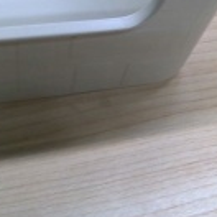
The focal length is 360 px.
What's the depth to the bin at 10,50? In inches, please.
Along the camera's viewing axis, the bin at 10,50 is 5.1 in out.

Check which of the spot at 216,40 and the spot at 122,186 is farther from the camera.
Measured from the camera, the farther of the spot at 216,40 and the spot at 122,186 is the spot at 216,40.

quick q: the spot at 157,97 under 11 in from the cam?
Yes

